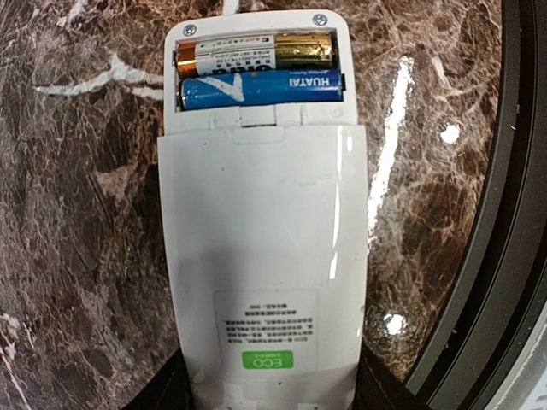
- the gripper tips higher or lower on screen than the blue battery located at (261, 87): lower
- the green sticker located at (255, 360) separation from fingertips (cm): 2.0
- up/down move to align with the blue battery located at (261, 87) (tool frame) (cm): up by 8.6
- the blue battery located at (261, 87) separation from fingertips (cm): 8.7
